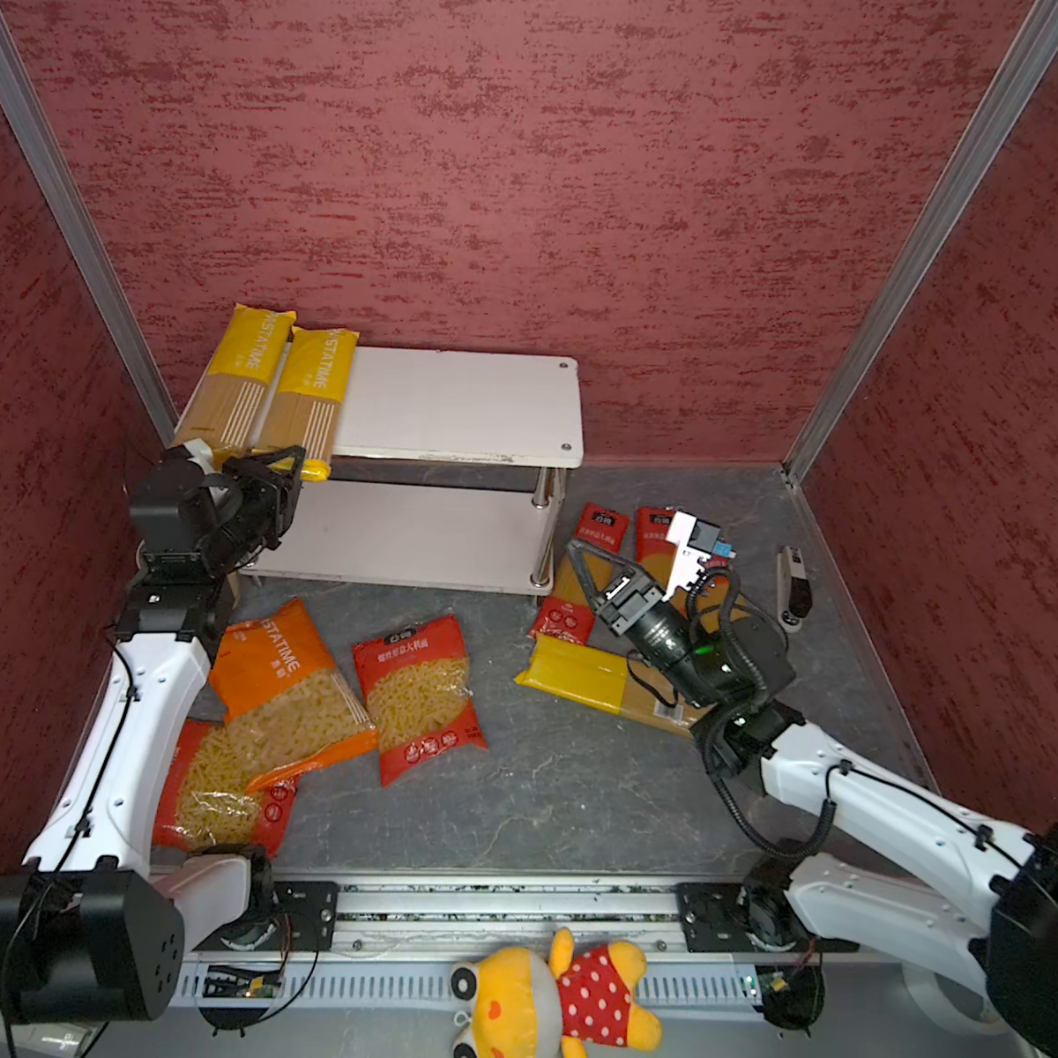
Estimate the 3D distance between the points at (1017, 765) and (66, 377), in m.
1.339
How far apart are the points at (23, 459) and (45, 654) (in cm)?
26.3
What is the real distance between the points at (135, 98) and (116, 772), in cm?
79.6
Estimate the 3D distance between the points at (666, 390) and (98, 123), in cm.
92.4
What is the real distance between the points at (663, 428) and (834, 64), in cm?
58.0
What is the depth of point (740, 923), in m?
0.747
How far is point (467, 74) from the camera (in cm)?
75.6
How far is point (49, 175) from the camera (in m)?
0.838
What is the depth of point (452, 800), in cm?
84.5
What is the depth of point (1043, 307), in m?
0.745
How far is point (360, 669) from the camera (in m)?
0.937
